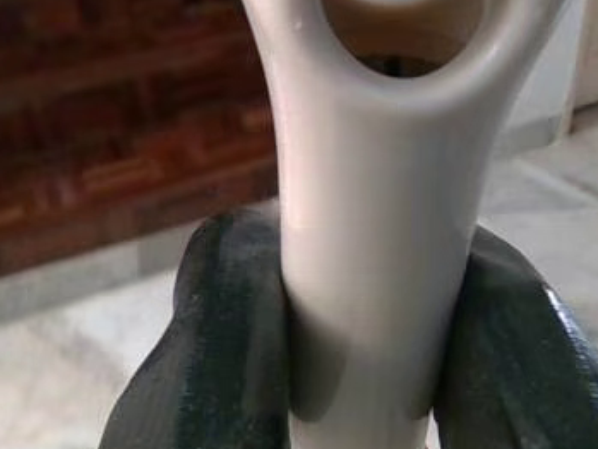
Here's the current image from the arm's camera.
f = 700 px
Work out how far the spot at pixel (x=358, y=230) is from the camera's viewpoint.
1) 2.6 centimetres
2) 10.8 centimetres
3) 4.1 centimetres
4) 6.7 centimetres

4

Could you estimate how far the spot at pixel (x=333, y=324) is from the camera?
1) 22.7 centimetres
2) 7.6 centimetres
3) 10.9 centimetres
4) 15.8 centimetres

2

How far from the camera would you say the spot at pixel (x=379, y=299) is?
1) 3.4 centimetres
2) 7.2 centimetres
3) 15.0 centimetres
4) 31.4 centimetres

2

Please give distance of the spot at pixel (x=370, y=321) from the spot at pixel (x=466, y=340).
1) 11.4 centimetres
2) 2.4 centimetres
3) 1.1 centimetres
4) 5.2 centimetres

3

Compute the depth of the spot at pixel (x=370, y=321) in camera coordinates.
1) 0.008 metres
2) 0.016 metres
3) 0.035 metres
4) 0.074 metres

4

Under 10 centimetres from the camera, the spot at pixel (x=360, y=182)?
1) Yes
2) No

1

